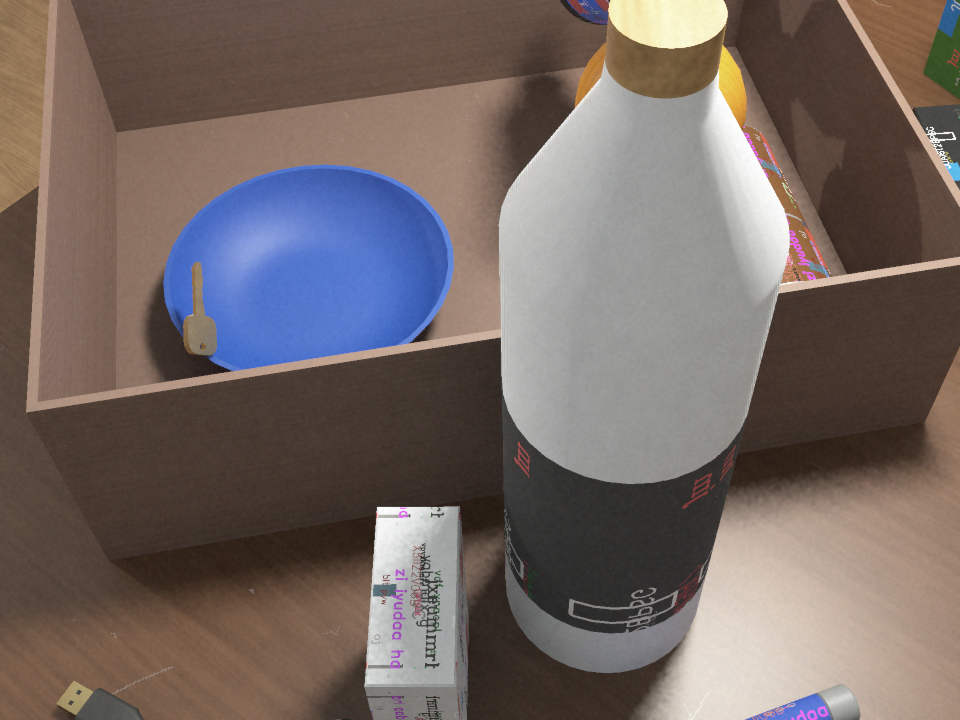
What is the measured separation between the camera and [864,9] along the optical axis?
80.5cm

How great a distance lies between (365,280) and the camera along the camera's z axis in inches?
26.08

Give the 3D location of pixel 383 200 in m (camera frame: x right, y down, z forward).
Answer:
(-0.053, -0.088, 0.674)

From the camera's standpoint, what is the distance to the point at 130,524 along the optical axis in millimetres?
550

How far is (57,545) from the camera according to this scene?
0.58m

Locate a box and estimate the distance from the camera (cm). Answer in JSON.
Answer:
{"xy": [418, 616], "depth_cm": 44.1}

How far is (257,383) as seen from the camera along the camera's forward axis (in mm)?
487

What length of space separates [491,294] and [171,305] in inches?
6.59

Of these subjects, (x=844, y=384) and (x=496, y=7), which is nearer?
(x=844, y=384)

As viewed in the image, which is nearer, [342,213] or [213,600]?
[213,600]

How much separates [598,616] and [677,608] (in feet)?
0.12

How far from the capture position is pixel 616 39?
0.31 m

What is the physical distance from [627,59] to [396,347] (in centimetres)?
20.6

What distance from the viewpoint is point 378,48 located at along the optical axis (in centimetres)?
73.3

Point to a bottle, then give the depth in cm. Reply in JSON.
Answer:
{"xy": [631, 341], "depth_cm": 34.8}

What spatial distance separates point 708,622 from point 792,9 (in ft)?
1.14

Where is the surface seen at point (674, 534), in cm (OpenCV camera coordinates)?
(7.0, 6.3, 44.1)

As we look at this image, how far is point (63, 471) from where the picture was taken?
50.9 centimetres

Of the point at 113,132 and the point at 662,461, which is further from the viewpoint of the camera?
the point at 113,132
